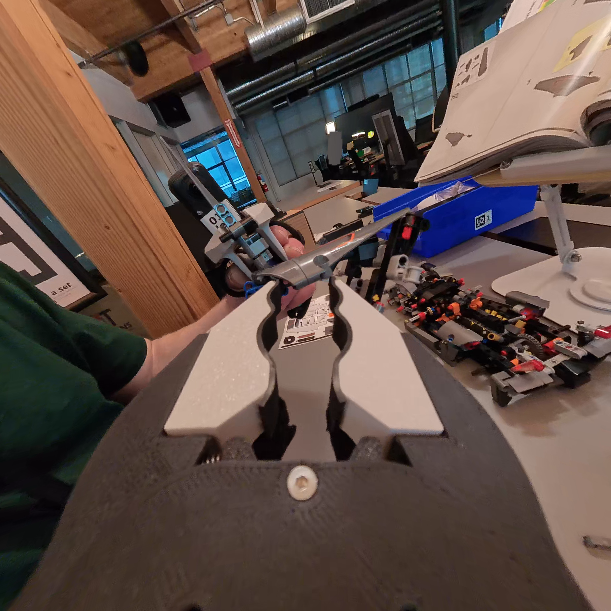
distance to the surface at x=80, y=233 minus distance to the surface at x=42, y=341:
13.3 inches
the surface at x=115, y=204 ↔ the surface at x=80, y=233 distance:
4.6 inches
range the surface at x=492, y=39 to the surface at x=186, y=294:
30.4 inches
3D dist the surface at x=536, y=425 to the surface at x=432, y=294:
7.5 inches
the surface at x=536, y=425 distance from viewpoint:
8.9 inches
the surface at x=115, y=204 distance from viewpoint:
23.5 inches
the surface at x=432, y=294-to-surface at x=186, y=294 depth gap:
13.6 inches
